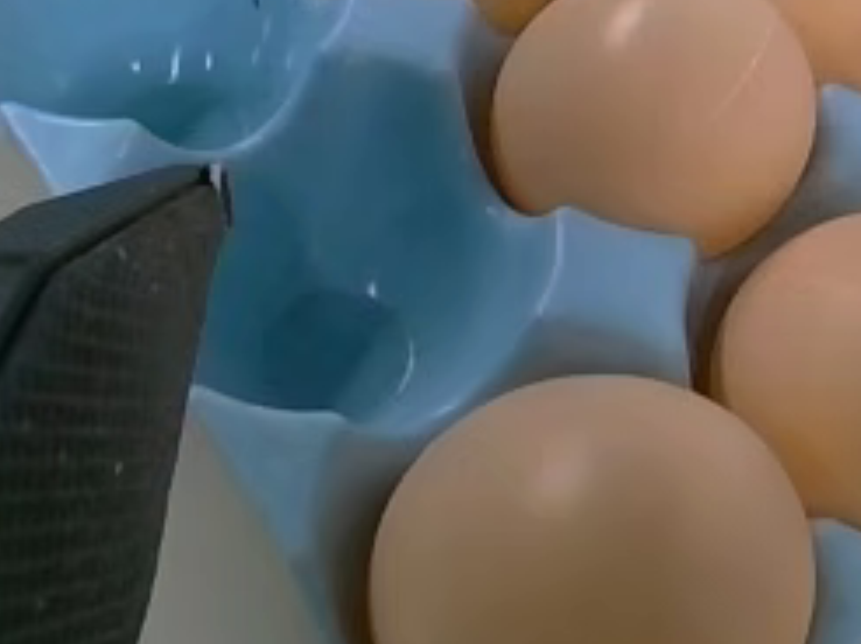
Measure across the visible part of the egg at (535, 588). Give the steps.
Real size ≈ 4.4 cm
Edge pixels: (369, 588), (813, 588)
Apparent size = 813 − 369 = 444 px
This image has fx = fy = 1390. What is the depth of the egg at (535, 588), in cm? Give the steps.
Depth = focal length × real size ÷ apparent size = 1390 × 4.4 ÷ 444 = 13.8 cm
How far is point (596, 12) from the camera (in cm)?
18.5
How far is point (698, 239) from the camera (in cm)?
17.7
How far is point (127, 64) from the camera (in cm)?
20.2
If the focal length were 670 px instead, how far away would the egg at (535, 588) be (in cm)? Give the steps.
Depth = focal length × real size ÷ apparent size = 670 × 4.4 ÷ 444 = 6.6 cm
